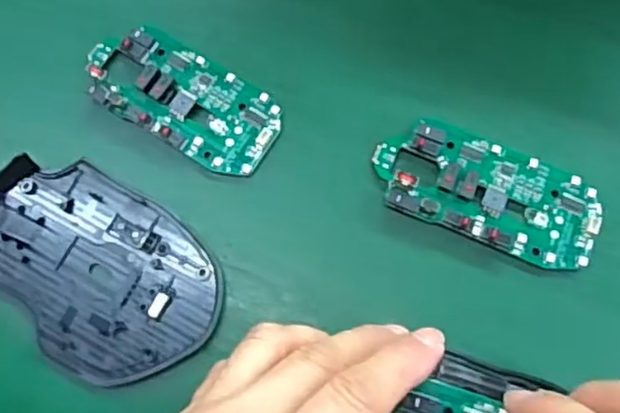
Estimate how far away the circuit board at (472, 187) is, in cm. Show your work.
Endpoints: (375, 148), (598, 238)
Physical size ≈ 10.5 cm
Size in pixels = √((598 − 375)² + (238 − 148)²) = 240 px
Focal length ≈ 650 px
Distance = focal length × physical size ÷ size in pixels = 650 × 10.5 ÷ 240 = 28.4 cm
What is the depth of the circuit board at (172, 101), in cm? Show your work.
Endpoints: (92, 48), (269, 151)
Physical size ≈ 9.7 cm
Size in pixels = √((269 − 92)² + (151 − 48)²) = 205 px
Distance = focal length × physical size ÷ size in pixels = 650 × 9.7 ÷ 205 = 30.8 cm
